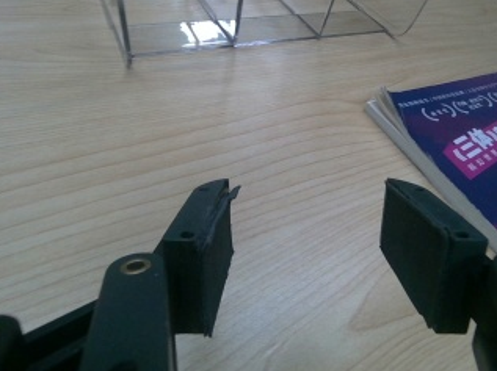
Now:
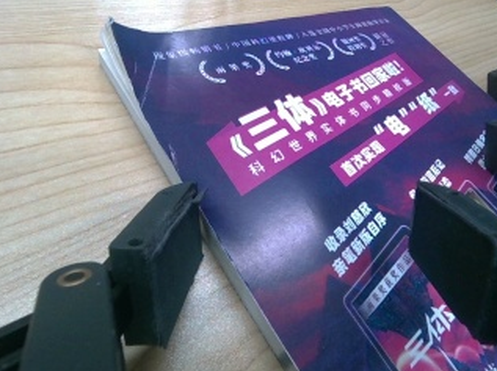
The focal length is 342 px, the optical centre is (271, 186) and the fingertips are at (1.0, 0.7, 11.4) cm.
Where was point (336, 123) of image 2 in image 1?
out of view
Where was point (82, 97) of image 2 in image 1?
[359, 129]
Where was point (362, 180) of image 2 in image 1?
out of view
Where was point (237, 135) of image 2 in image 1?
[456, 149]
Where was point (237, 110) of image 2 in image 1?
[450, 136]
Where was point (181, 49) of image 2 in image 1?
[409, 101]
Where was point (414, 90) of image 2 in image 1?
out of view
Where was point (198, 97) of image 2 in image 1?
[429, 128]
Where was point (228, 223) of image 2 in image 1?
[467, 193]
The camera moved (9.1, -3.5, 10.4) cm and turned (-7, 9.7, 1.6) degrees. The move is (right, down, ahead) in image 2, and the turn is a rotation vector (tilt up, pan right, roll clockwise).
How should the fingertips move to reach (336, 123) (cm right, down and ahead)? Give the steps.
Same point in image 1: out of view, so can't triangulate
Depth by eye ~ 14.5 cm
Right of the camera = (x - centre x) * depth / focal length = (336 - 271) * 14.5 / 342 = 2.8 cm
Down from the camera = (y - centre y) * depth / focal length = (123 - 186) * 14.5 / 342 = -2.7 cm
Offset = (right, down, depth) - fingertips = (2.8, -2.7, 14.5) - (1.0, 0.7, 11.4) = (1.8, -3.4, 3.1) cm
Between the fingers? no
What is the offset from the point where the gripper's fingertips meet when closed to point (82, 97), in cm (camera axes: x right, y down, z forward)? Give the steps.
Same point in image 1: (359, 129)
Lens distortion: small
With the camera's turn undone = (359, 129) rotated by (7, -9.7, -1.6) degrees = (299, 85)
Parallax in x = 299 - 82 = 217 px
Pixels from centre = 299 - 271 = 28 px
Depth = (focal length * move right - pixels from centre * move ahead) / parallax = (342 * 9.1 - 28 * 10.4) / 217 = (3112.2 - 291.2) / 217 = 2821 / 217 = 13.0 cm
Right of the camera = (x - centre x) * depth / focal length = (82 - 271) * 13.0 / 342 = -7.2 cm
Down from the camera = (y - centre y) * depth / focal length = (97 - 186) * 13.0 / 342 = -3.4 cm
Offset = (right, down, depth) - fingertips = (-7.2, -3.4, 13.0) - (1.0, 0.7, 11.4) = (-8.2, -4.1, 1.6) cm
Between the fingers? no
